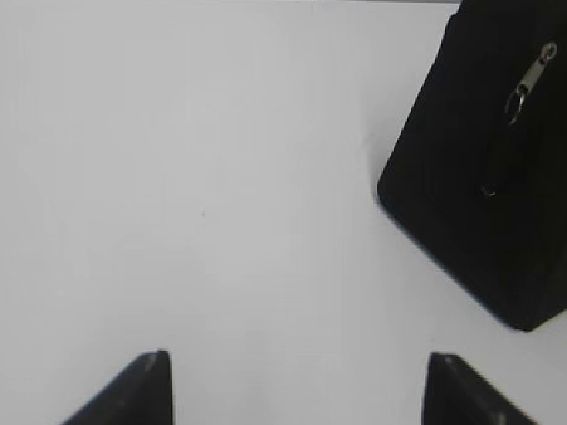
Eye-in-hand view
**Question:** Work out how far left or right the bag at (550,191) is from the claw.
**Answer:** right by 140 mm

**Question:** How far away from the viewer does the bag at (550,191) sit?
**Answer:** around 343 mm

